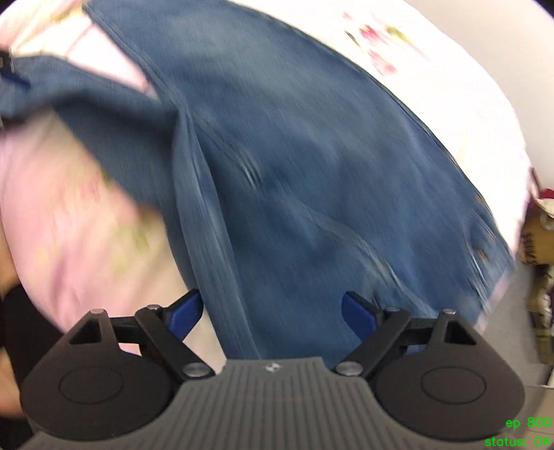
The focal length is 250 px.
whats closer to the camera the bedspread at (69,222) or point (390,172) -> the bedspread at (69,222)
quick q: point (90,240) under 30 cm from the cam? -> yes
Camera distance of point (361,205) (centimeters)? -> approximately 26.8 cm
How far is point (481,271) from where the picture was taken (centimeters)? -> approximately 27.4 cm
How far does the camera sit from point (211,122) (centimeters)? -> approximately 25.9 cm
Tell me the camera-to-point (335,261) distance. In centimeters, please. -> approximately 24.8 cm
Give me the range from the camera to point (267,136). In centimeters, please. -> approximately 27.0 cm
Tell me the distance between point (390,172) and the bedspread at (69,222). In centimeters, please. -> approximately 36.6 cm
